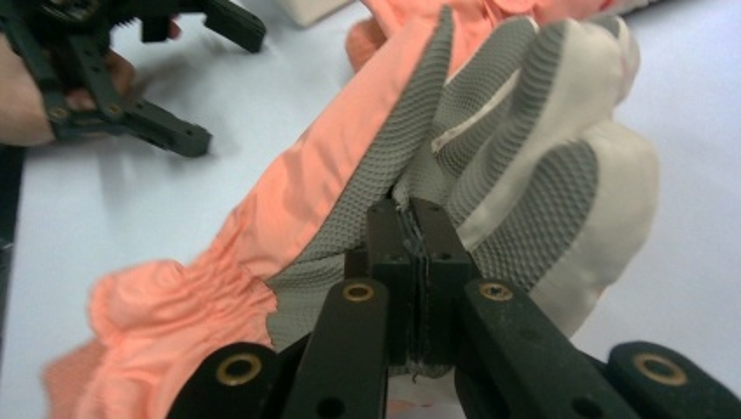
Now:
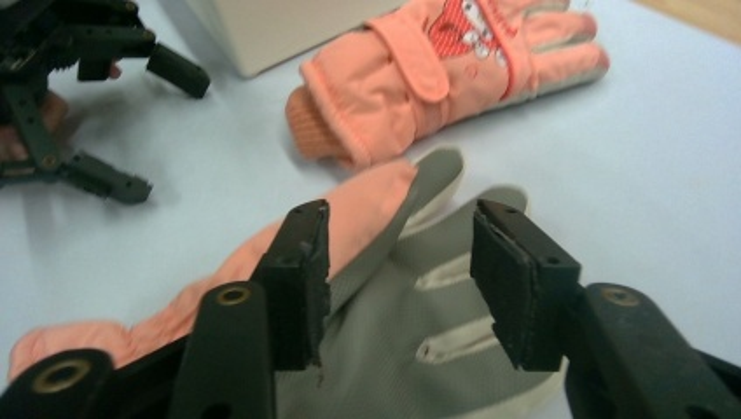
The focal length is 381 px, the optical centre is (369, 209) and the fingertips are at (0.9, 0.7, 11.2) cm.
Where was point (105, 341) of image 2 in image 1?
[166, 275]
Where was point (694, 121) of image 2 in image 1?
out of view
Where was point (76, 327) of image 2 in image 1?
[139, 268]
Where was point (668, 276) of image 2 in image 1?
out of view
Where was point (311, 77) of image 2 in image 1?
[371, 1]
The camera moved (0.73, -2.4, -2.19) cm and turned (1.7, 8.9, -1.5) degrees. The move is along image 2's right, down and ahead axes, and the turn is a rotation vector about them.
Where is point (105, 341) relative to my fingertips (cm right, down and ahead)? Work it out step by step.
Match in image 1: (166, 275)
Lens distortion: small
With the camera's turn undone = (166, 275) rotated by (-1.7, -8.9, 1.5) degrees = (79, 288)
Parallax in y = 288 - 341 = -53 px
Pixels from centre = 288 - 209 = 79 px
Depth = (focal length * move down - pixels from centre * move ahead) / parallax = (381 * (-2.4) - 79 * (-2.19)) / (-53) = (-914.4 - (-173.01)) / (-53) = -741.39 / (-53) = 14.0 cm
Right of the camera = (x - centre x) * depth / focal length = (105 - 369) * 14.0 / 381 = -9.7 cm
Down from the camera = (y - centre y) * depth / focal length = (341 - 209) * 14.0 / 381 = 4.9 cm
Offset = (right, down, depth) - fingertips = (-9.7, 4.9, 14.0) - (0.9, 0.7, 11.2) = (-10.6, 4.2, 2.8) cm
Is that point where the fingertips would close? no
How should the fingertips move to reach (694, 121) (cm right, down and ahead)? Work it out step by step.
Match in image 1: out of view, so can't triangulate
Estimated depth ~ 21.8 cm
Right of the camera ~ 18.8 cm
Down from the camera ~ -5.1 cm
Offset = (right, down, depth) - fingertips = (18.8, -5.1, 21.8) - (0.9, 0.7, 11.2) = (17.9, -5.8, 10.6) cm
Is that point where the fingertips would close? no
